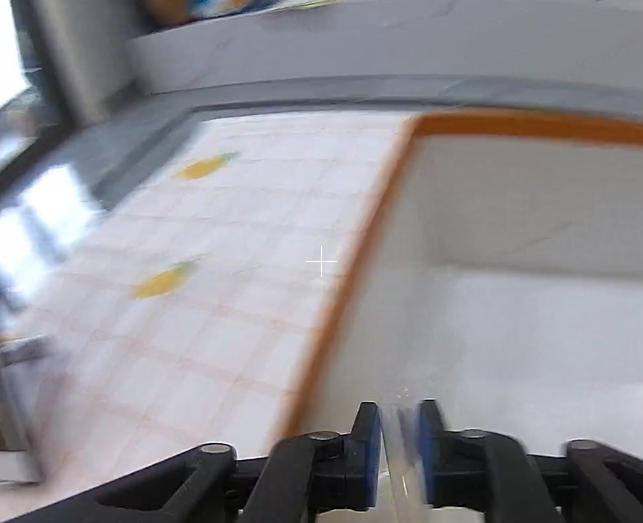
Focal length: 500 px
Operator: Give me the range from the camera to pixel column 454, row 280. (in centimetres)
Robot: 30.8
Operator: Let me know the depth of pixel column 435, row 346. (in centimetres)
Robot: 27.5
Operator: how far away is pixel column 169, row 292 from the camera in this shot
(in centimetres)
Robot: 37.5
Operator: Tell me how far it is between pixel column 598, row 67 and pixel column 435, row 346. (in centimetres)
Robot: 140.5
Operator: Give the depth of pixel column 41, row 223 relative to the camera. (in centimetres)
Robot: 154.7
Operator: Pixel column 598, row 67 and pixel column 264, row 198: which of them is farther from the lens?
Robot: pixel column 598, row 67
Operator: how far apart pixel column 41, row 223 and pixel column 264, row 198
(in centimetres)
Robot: 144.6
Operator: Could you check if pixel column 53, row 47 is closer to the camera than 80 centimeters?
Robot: No
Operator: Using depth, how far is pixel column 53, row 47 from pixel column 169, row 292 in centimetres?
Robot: 212.3
